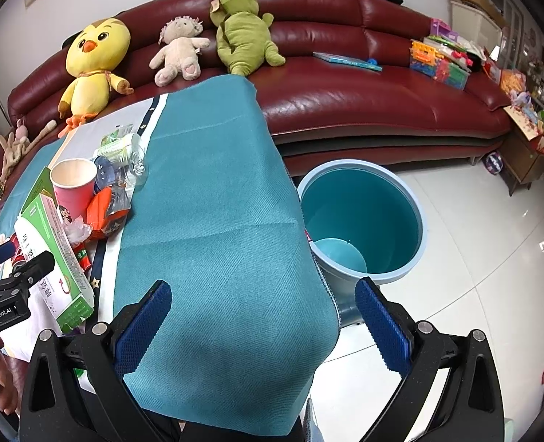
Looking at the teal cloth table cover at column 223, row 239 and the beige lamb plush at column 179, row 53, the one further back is the beige lamb plush.
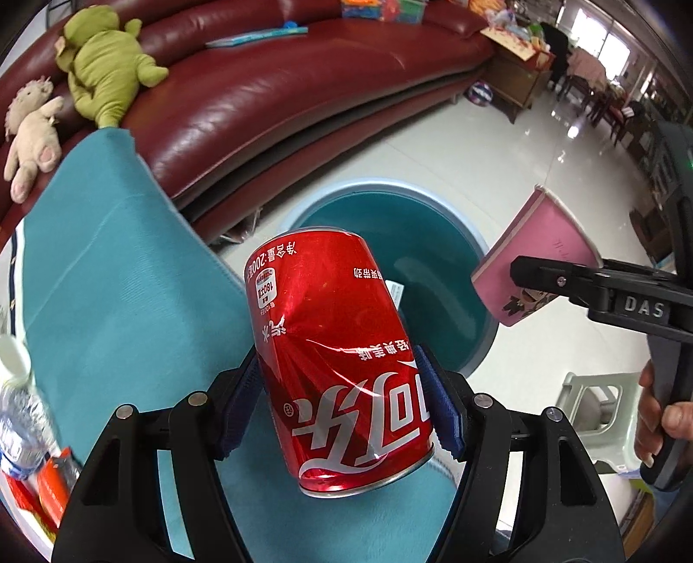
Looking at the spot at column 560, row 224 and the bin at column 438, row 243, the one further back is the bin at column 438, row 243.
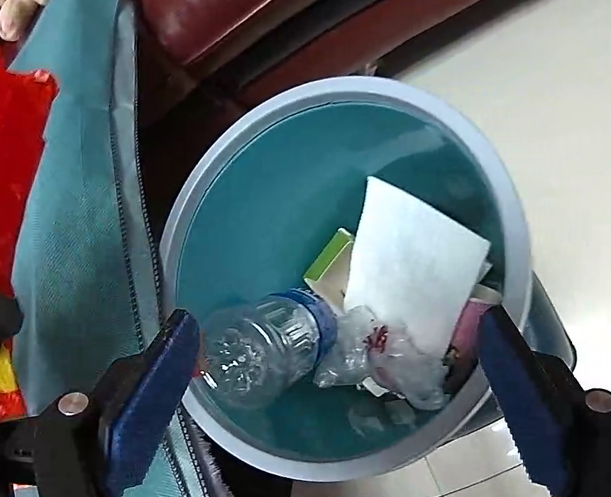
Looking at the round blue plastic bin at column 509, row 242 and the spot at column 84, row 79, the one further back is the spot at column 84, row 79.
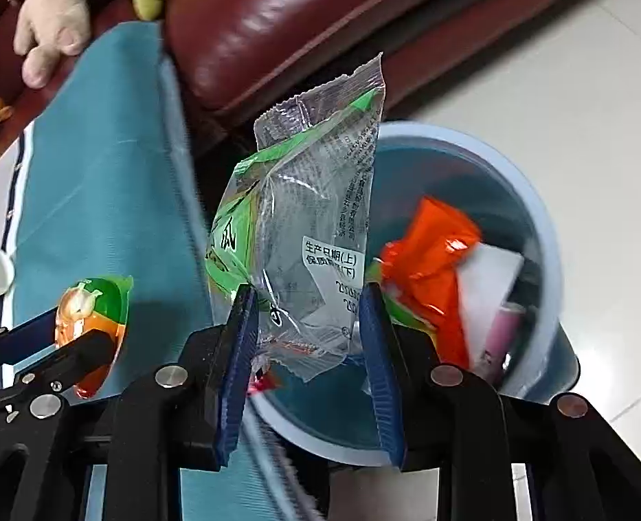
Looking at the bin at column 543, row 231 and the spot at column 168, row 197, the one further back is the spot at column 168, row 197.
